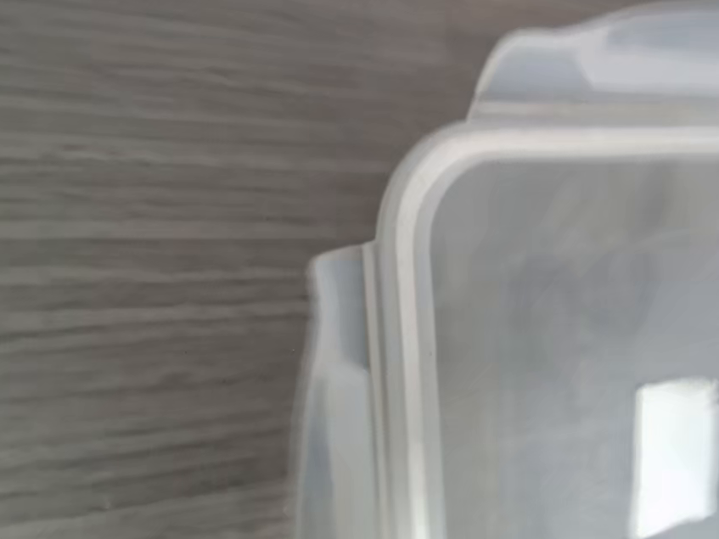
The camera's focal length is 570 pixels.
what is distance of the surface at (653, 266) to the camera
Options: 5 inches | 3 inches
5 inches
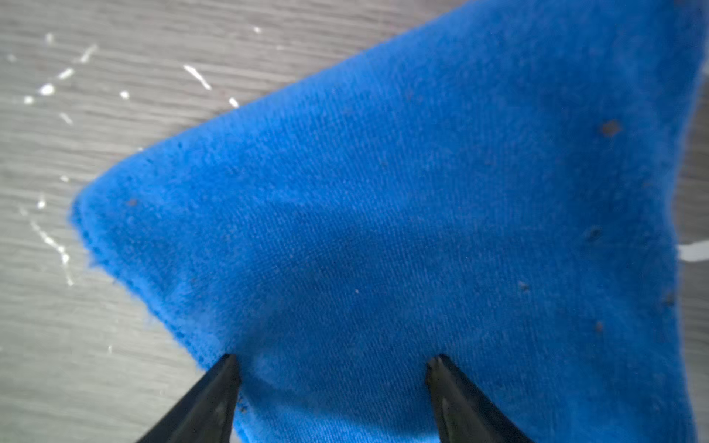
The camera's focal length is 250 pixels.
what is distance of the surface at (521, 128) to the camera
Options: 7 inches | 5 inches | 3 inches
3 inches
